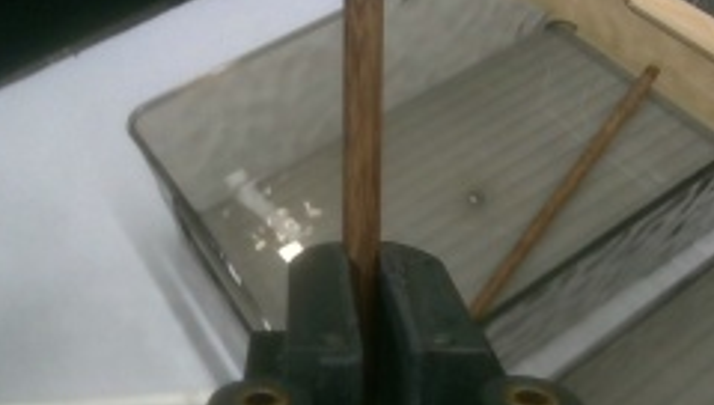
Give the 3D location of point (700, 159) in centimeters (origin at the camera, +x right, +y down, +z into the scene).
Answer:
(16.7, -2.0, 33.2)

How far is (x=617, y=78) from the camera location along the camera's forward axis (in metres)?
0.370

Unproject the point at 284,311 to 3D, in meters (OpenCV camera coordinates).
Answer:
(-0.033, 0.049, 0.285)

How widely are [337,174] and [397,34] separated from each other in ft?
0.243

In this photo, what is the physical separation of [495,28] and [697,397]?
0.700 feet

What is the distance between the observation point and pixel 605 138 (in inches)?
13.20

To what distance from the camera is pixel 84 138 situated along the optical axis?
1.175 feet

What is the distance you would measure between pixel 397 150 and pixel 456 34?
7.0 cm

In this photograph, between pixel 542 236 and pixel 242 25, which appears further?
pixel 242 25

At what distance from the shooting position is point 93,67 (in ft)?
1.297

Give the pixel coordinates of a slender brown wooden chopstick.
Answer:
(361,72)

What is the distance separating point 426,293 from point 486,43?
31.4 cm

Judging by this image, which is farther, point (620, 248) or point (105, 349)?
point (105, 349)

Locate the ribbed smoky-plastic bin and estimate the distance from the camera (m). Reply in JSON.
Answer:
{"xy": [269, 162], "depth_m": 0.330}

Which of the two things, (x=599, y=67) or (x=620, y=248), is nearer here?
(x=620, y=248)

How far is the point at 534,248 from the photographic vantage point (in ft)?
0.994

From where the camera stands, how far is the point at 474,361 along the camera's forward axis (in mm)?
72

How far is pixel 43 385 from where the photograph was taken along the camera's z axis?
270 mm

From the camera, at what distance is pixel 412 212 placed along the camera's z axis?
1.041ft
